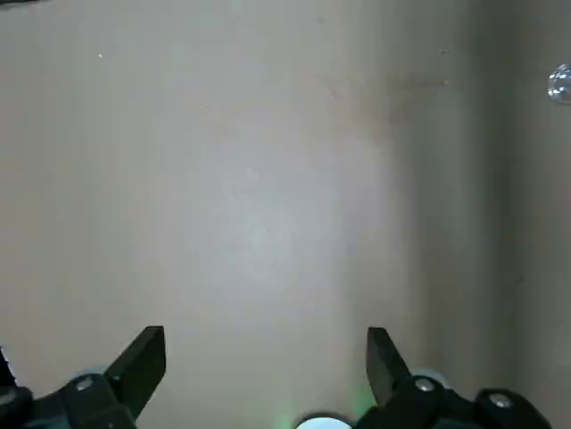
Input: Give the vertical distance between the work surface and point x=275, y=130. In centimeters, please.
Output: About 0.0 cm
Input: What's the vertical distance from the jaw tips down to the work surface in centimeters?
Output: About 44.9 cm
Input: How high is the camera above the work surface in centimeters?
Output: About 58.6 cm
